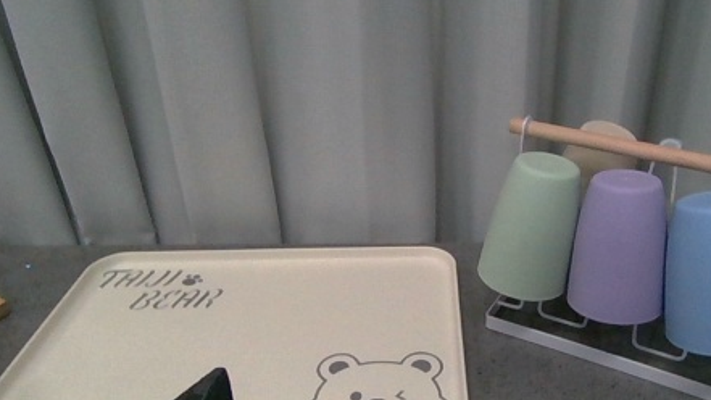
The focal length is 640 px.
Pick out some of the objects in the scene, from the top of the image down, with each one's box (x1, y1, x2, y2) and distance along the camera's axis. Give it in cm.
1. beige cup: [563, 121, 637, 192]; 53.5 cm
2. green cup: [477, 152, 582, 302]; 51.5 cm
3. purple cup: [568, 169, 666, 326]; 48.5 cm

